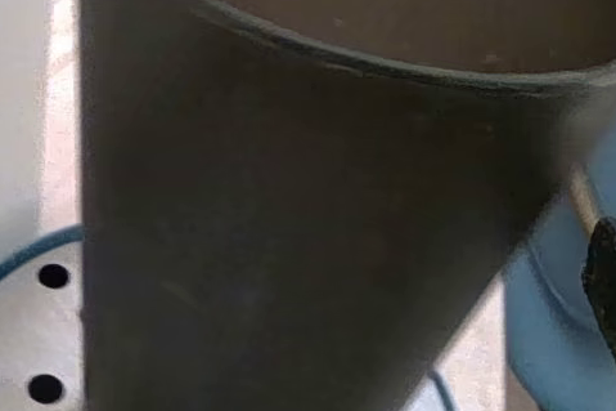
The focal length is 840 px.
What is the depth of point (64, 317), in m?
0.197
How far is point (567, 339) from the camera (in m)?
0.810
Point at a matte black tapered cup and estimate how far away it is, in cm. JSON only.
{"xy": [372, 23], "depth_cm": 14.7}
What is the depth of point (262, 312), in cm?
11.0
